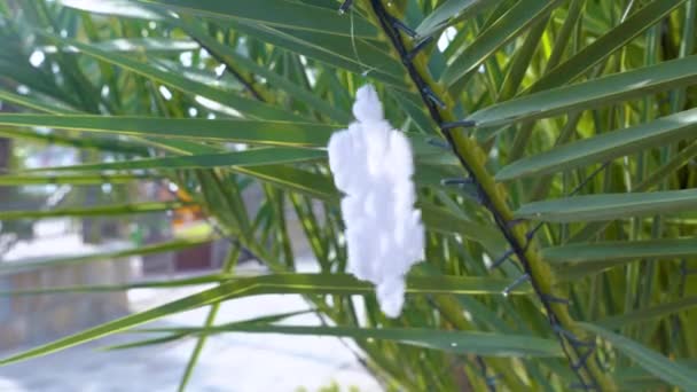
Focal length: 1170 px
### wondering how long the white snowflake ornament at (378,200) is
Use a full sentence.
The overall length of the white snowflake ornament at (378,200) works out to 0.105 m.

